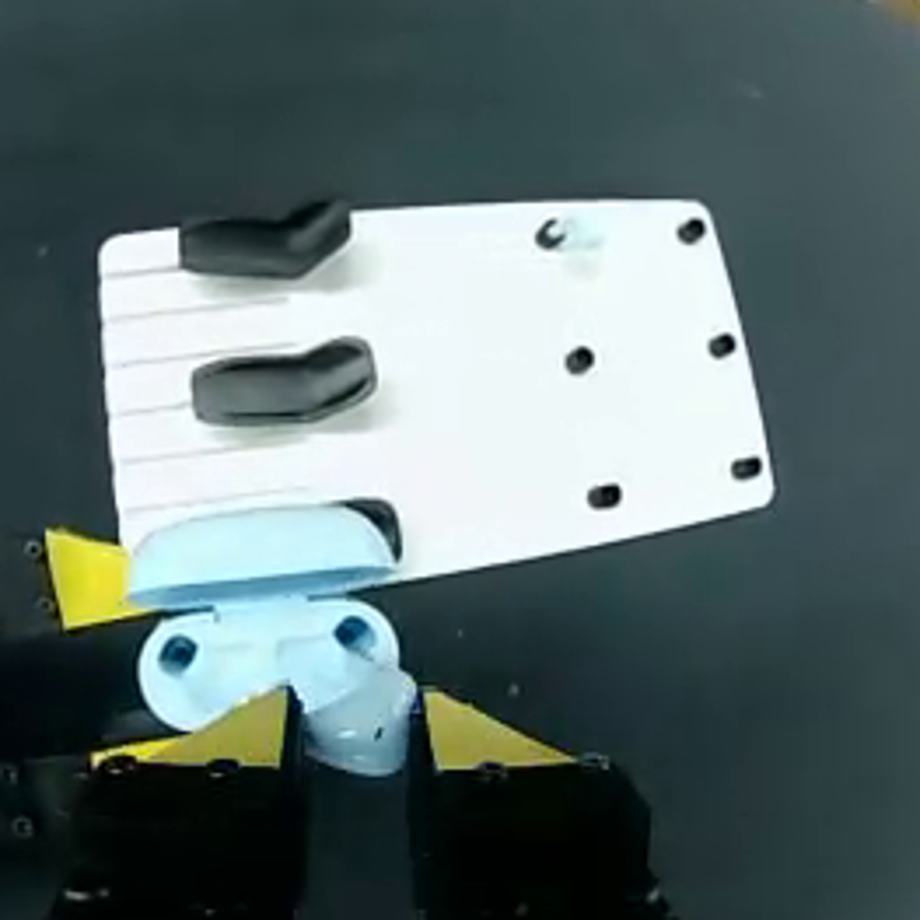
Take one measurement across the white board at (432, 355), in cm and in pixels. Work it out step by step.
Physical size ≈ 15.7 cm
Opposite edges: (419, 213), (452, 571)
Apparent size = √((452 − 419)² + (571 − 213)²) = 360 px
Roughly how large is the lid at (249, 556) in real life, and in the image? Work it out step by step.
Physical size ≈ 4.5 cm
Opposite edges: (131, 568), (386, 543)
Apparent size = √((386 − 131)² + (568 − 543)²) = 256 px
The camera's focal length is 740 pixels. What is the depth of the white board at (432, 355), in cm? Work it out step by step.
Depth = focal length × physical size ÷ apparent size = 740 × 15.7 ÷ 360 = 32.3 cm
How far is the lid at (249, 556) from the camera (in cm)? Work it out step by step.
Depth = focal length × physical size ÷ apparent size = 740 × 4.5 ÷ 256 = 13.0 cm
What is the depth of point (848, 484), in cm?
33.8
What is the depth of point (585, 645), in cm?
30.4
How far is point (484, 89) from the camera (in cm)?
35.0
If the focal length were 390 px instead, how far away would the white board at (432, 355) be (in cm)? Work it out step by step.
Depth = focal length × physical size ÷ apparent size = 390 × 15.7 ÷ 360 = 17.0 cm
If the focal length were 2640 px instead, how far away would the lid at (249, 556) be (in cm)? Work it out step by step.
Depth = focal length × physical size ÷ apparent size = 2640 × 4.5 ÷ 256 = 46.4 cm
